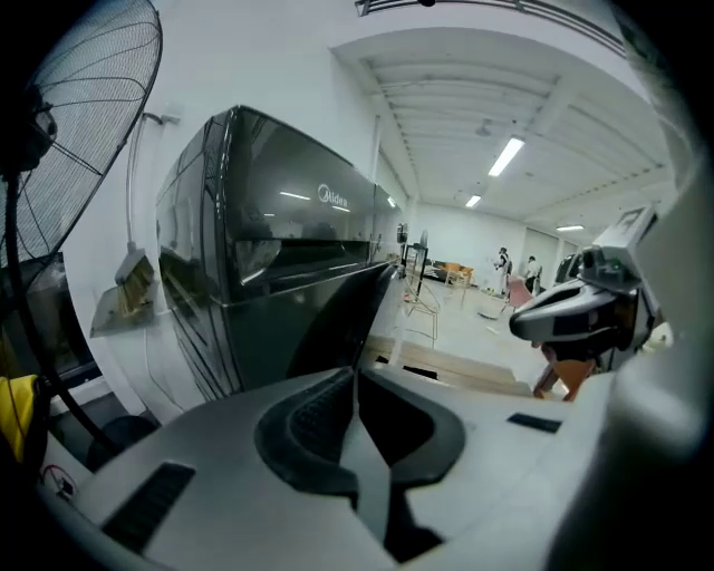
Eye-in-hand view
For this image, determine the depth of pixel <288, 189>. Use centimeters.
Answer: Roughly 11.4 cm from the viewpoint.
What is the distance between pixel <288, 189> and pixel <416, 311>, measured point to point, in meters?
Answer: My estimate is 2.925 m.
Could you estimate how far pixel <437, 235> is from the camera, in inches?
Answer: Somewhere near 222.2 in.
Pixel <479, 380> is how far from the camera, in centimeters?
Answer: It's roughly 106.2 cm from the lens.
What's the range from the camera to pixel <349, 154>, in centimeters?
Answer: Pixel <349, 154> sits about 142.8 cm away.
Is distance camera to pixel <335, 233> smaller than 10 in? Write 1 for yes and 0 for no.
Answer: 1
